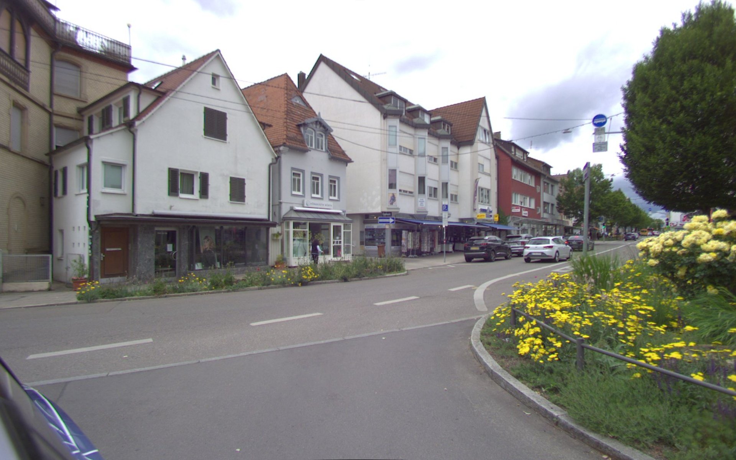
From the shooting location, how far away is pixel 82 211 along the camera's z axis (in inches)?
568

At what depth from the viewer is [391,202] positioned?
88.1 ft

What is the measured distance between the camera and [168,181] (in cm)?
1582

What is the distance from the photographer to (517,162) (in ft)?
140

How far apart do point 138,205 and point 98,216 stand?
1372 millimetres

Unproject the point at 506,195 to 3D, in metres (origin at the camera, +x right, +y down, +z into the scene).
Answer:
(15.66, -3.54, 41.44)

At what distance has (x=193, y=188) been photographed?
16.9 metres

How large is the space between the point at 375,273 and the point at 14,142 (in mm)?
15469

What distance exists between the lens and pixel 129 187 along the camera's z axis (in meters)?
15.1

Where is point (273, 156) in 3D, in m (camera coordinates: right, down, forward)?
(-4.70, -3.68, 20.22)

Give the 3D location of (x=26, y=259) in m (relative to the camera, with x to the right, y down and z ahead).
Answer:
(-13.97, 1.24, 15.92)

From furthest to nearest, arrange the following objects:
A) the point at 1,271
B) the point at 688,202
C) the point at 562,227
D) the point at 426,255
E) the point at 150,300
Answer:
1. the point at 562,227
2. the point at 426,255
3. the point at 1,271
4. the point at 688,202
5. the point at 150,300

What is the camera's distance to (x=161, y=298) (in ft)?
38.4

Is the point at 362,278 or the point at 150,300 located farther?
the point at 362,278

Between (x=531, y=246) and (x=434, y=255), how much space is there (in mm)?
10158

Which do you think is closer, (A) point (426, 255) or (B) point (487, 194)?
(A) point (426, 255)

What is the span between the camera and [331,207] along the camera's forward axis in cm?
2389

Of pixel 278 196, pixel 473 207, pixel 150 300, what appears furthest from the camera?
pixel 473 207

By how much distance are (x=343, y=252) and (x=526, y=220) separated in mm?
27746

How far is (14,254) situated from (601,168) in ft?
199

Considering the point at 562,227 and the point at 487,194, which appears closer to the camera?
the point at 487,194

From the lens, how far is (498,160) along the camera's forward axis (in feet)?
138

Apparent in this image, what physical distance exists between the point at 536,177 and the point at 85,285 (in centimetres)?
5056
